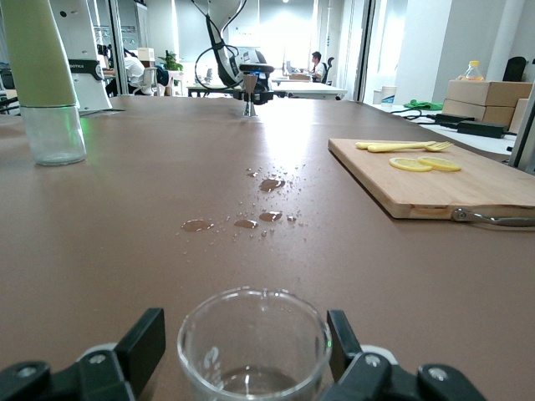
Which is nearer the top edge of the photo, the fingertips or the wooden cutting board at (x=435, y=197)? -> the wooden cutting board at (x=435, y=197)
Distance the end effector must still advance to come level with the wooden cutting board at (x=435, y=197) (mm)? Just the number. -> 184
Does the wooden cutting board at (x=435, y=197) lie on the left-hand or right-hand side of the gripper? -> right
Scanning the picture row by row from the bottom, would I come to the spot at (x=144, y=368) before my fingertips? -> yes
